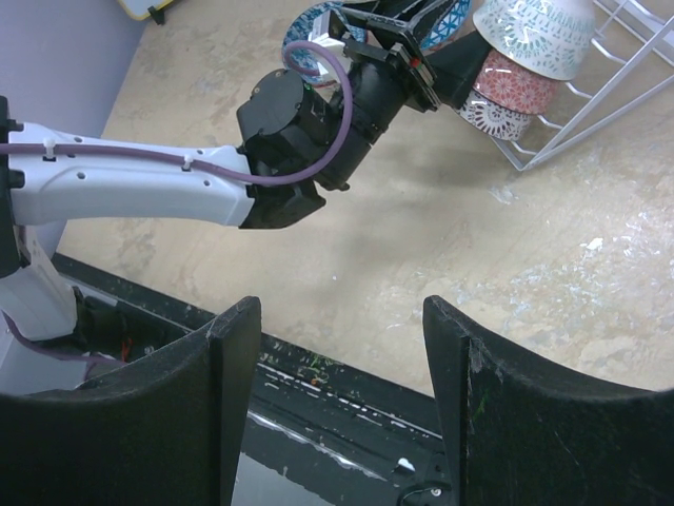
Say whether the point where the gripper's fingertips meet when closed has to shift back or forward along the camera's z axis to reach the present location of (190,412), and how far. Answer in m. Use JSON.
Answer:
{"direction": "back", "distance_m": 0.071}

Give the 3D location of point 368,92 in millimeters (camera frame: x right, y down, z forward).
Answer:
(20, -142, 353)

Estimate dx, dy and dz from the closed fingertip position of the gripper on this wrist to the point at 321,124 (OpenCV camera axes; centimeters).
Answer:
(-1.7, -12.1, 17.7)

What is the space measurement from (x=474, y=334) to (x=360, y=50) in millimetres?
323

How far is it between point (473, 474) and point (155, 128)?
79.6 centimetres

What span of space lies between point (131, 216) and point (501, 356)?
1.047ft

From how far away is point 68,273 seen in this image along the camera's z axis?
2.437ft

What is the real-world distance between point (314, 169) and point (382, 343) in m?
0.235

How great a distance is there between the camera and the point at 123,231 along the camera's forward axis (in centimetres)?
71.0

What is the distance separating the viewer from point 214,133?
67.7 cm

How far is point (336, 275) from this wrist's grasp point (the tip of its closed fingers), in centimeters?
38.3

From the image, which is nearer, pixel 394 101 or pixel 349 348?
pixel 394 101

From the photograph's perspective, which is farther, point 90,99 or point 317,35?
point 90,99

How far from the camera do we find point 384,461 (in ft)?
1.483

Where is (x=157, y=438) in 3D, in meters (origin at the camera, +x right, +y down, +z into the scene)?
(-0.030, 0.028, 0.065)

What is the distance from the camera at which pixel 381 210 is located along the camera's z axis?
0.528m

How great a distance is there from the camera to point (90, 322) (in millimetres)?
546

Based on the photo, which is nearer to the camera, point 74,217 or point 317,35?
point 74,217

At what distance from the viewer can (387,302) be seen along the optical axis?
499mm

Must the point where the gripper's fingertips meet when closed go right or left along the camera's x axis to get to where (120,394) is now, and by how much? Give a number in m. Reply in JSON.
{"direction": "left", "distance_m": 0.033}

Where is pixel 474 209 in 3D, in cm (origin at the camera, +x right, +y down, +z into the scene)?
(15.2, -5.8, 48.3)

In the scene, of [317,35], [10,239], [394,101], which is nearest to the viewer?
[10,239]

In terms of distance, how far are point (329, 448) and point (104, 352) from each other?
13.12 inches

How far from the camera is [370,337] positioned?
0.497 metres

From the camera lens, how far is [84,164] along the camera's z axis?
295mm

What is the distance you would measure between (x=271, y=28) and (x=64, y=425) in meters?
0.757

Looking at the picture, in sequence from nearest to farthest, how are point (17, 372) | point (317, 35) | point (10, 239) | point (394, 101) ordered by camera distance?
1. point (10, 239)
2. point (394, 101)
3. point (317, 35)
4. point (17, 372)
